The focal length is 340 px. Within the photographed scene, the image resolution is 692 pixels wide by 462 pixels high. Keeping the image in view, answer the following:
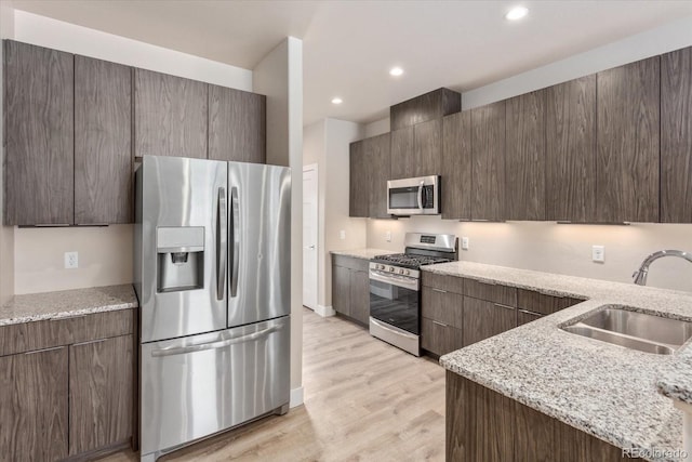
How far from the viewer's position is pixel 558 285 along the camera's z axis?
8.32 ft

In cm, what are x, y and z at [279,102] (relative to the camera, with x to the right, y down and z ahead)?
(-52, -101, 266)

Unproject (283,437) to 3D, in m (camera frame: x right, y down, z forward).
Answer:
(-0.41, 1.36, 2.24)

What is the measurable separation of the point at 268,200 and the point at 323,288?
107 inches

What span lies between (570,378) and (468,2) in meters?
2.21

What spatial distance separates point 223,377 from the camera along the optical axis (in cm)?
216

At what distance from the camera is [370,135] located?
5.09 metres

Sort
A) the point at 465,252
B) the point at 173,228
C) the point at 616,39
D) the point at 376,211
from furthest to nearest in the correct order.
the point at 376,211
the point at 465,252
the point at 616,39
the point at 173,228

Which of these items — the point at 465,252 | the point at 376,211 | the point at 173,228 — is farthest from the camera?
the point at 376,211

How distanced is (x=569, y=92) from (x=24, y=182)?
3766mm

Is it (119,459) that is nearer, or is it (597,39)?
(119,459)

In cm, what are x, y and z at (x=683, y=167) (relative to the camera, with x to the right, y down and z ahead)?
(207, -39, 208)

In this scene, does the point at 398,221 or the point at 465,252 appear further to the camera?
the point at 398,221

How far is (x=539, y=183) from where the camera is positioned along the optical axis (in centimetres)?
278

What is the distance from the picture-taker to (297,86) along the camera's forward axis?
8.53 ft

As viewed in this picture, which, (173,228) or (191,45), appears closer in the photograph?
(173,228)

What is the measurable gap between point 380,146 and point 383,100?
22.3 inches

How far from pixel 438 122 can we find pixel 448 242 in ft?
4.32

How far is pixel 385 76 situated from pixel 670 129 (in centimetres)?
223

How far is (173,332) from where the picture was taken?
2016 mm

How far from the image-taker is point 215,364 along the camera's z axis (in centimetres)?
213

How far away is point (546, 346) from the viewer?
48.9 inches

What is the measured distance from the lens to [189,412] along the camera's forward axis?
6.76ft
